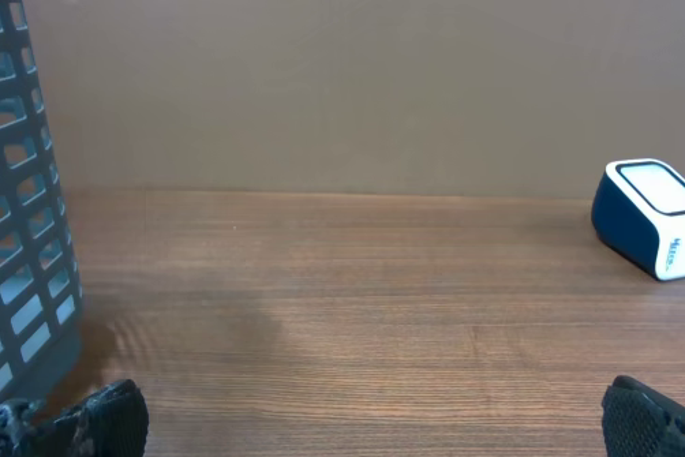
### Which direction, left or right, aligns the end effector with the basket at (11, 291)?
left

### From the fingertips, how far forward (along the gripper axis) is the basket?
14.2 cm

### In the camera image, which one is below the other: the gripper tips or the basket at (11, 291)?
the gripper tips

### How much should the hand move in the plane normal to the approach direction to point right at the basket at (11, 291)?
left: 20.9 cm, down: 6.1 cm

